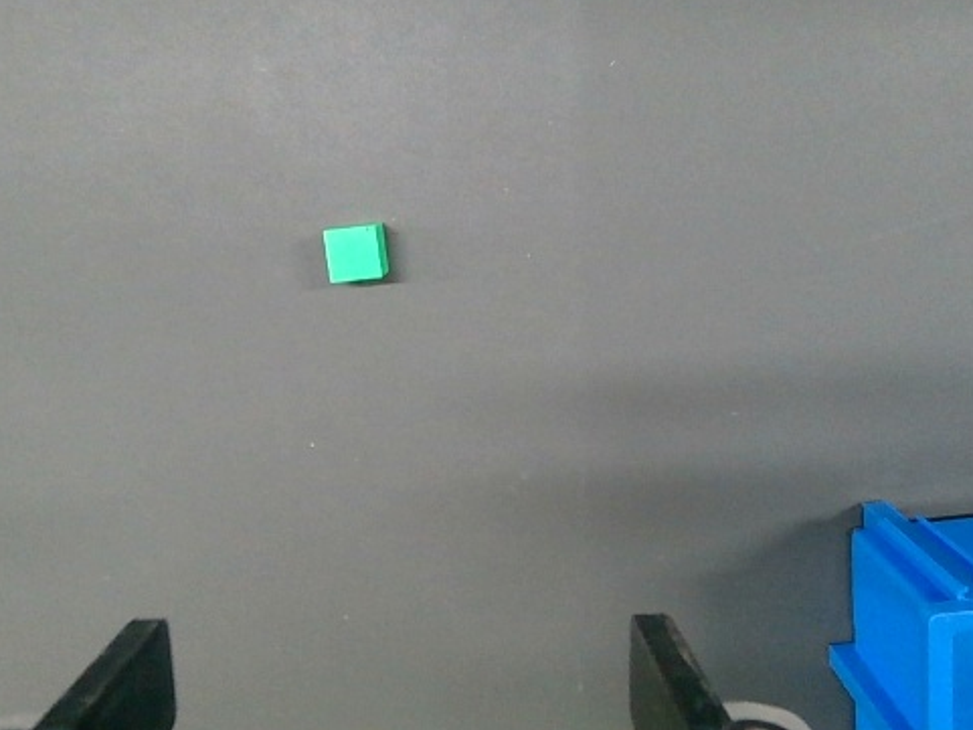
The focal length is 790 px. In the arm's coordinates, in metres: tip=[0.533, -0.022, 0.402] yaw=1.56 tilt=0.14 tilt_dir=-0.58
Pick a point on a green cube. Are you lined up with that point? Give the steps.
Green cube: pixel (355, 247)
Where the gripper would land: (480, 344)
Gap right in the picture ~ -0.082 m
Gap up in the picture ~ 0.071 m
Picture right, in the arm's axes = (cos(yaw), sin(yaw)) = (cos(1.56), sin(1.56)) = (0.011, 1.000)
Picture up, in the arm's axes = (-sin(yaw), cos(yaw)) = (-1.000, 0.011)
Move = gap right * picture right + gap up * picture up = -0.082 * (0.011, 1.000) + 0.071 * (-1.000, 0.011) = (-0.072, -0.081) m
Goal = tip + move = (0.533, -0.022) + (-0.072, -0.081) = (0.461, -0.103) m
Distance to move = sqrt((-0.072)**2 + (-0.081)**2) = 0.108 m
Lined up (within 0.02 m)? 0.108 >= 0.02, so no
